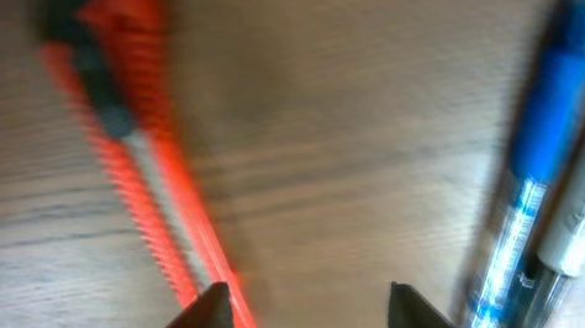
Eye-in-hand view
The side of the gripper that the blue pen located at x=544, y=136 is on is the right.
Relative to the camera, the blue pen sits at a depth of 12.5 cm.
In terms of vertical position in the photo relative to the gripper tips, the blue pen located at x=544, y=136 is further up.
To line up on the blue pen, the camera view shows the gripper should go up.
